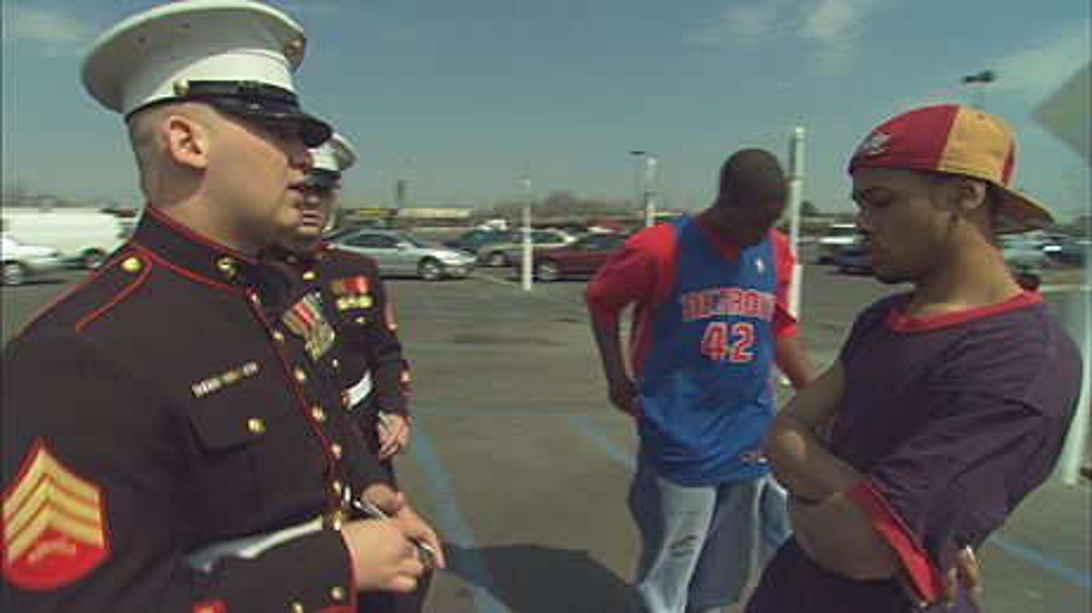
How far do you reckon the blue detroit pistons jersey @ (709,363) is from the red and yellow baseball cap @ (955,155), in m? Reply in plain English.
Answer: Looks like 0.83 m.
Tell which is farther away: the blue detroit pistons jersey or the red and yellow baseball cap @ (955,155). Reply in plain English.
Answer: That would be the blue detroit pistons jersey.
